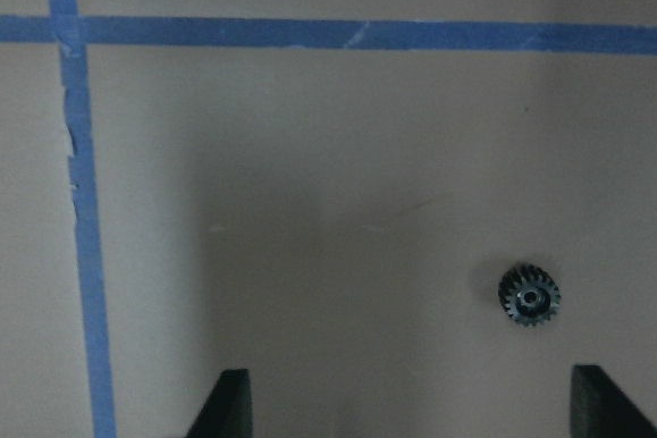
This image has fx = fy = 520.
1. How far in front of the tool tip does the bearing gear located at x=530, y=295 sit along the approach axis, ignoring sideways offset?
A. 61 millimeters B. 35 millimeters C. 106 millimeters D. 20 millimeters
B
